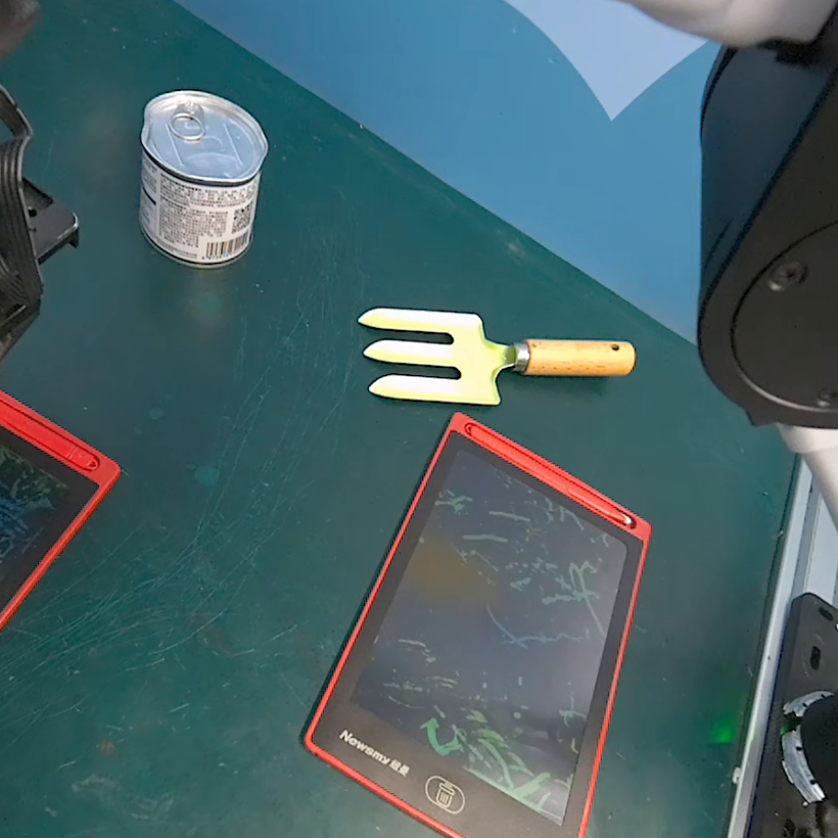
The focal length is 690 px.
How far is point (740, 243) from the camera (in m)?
0.14
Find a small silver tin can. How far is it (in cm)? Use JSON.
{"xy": [204, 177], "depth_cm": 38.8}
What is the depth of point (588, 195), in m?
0.53
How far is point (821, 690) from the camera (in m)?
0.41
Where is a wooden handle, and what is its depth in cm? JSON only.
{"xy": [580, 360], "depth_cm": 46.7}
